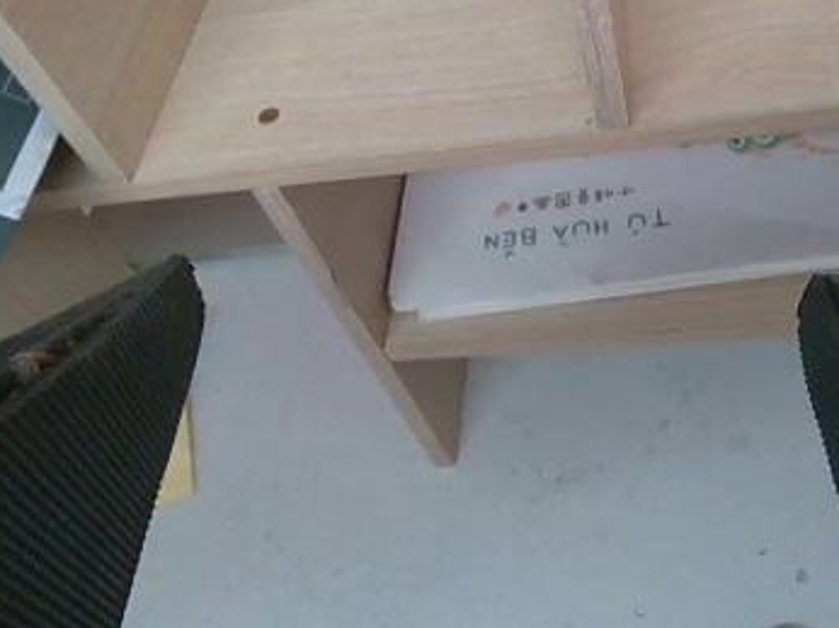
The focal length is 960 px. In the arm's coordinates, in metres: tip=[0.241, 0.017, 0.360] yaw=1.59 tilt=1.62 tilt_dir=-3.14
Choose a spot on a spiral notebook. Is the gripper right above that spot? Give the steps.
Spiral notebook: at (498, 238)
Spot straight below the gripper: (609, 554)
Error right in the picture: about -0.056 m
Error up in the picture: about 0.191 m
Picture right, in the arm's axes = (cos(yaw), sin(yaw)) = (cos(1.59), sin(1.59)) = (-0.019, 1.000)
Picture up, in the arm's axes = (-sin(yaw), cos(yaw)) = (-1.000, -0.019)
Move = error right * picture right + error up * picture up = -0.056 * (-0.019, 1.000) + 0.191 * (-1.000, -0.019) = (-0.190, -0.060) m
New position = tip + move = (0.241, 0.017) + (-0.190, -0.060) = (0.051, -0.043) m
Distance to move = sqrt((-0.190)^2 + (-0.060)^2) = 0.199 m
Lined up (within 0.02 m)? 0.199 >= 0.02, so no
